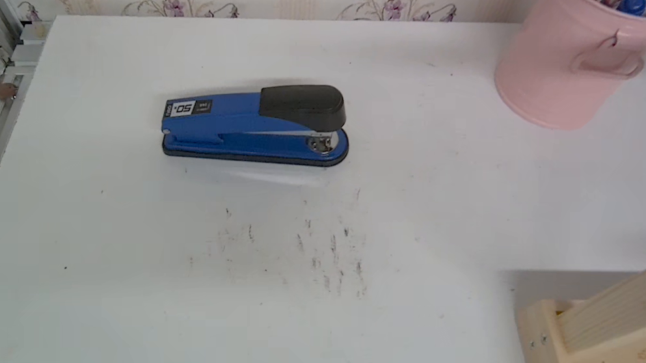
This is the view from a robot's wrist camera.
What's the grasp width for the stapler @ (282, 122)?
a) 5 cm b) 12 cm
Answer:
a) 5 cm
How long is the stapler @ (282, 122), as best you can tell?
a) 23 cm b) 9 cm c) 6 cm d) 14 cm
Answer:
d) 14 cm
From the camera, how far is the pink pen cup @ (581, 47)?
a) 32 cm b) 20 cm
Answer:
a) 32 cm
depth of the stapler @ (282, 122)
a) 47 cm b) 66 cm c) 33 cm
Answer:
c) 33 cm
